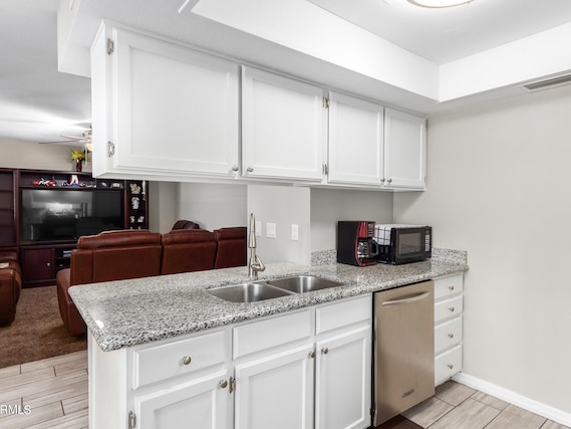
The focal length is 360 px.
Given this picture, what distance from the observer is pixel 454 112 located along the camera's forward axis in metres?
2.83

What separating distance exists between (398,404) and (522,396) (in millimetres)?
966

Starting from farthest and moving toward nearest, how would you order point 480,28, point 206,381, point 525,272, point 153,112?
1. point 525,272
2. point 480,28
3. point 153,112
4. point 206,381

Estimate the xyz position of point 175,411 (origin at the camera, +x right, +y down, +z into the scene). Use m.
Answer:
(-0.40, 0.72, 1.30)

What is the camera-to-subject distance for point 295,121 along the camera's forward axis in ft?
6.92

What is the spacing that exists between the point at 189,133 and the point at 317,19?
89cm

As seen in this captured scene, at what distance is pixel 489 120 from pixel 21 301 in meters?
5.98

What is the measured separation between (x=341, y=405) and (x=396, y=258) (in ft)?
3.61

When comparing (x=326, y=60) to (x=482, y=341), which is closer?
(x=326, y=60)

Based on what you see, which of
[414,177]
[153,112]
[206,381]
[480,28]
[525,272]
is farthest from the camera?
[414,177]

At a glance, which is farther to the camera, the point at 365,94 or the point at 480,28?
the point at 365,94

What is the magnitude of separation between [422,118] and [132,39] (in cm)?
228

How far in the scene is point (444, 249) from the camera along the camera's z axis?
289cm

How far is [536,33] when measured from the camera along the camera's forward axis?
2126 millimetres

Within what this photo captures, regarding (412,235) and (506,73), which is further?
(412,235)

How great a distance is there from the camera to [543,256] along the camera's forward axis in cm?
235

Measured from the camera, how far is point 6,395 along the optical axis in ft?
8.28

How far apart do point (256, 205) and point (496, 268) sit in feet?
6.13

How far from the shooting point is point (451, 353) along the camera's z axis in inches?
103

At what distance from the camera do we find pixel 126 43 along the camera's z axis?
155cm

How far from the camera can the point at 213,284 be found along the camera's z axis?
1964mm

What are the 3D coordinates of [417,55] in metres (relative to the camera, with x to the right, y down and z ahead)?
(0.89, -1.07, 2.42)

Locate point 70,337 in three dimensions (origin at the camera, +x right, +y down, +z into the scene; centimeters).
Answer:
(-217, 124, 358)
